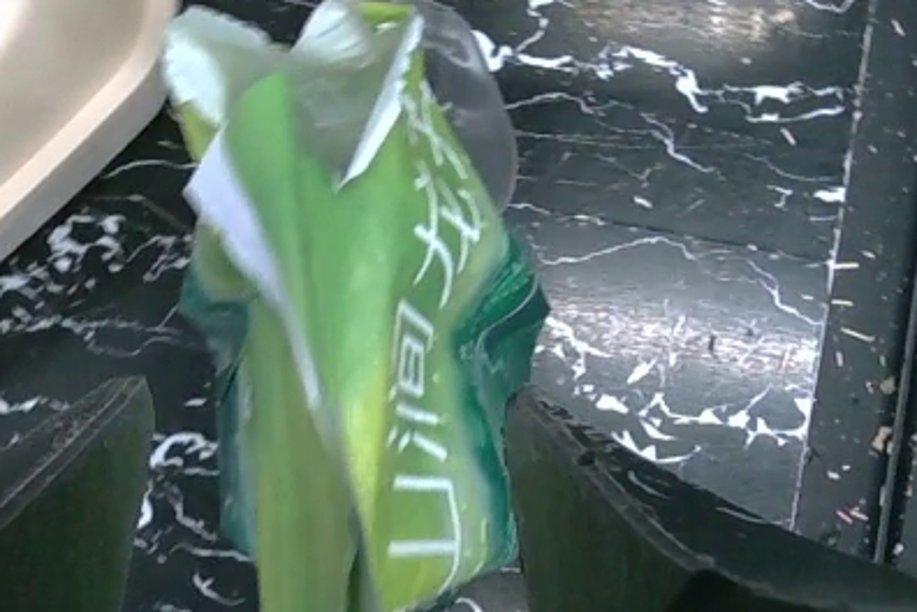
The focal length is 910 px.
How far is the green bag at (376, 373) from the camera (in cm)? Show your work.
Physical size ~ 17.3 cm
Opposite edges: (310, 20), (421, 608)
Apparent size = sqrt((421 - 310)**2 + (608 - 20)**2) = 598 px
Distance from the camera = focal length * physical size / apparent size = 910 * 17.3 / 598 = 26.3 cm
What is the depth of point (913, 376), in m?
0.41
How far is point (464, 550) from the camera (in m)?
0.27
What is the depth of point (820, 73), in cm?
43.5
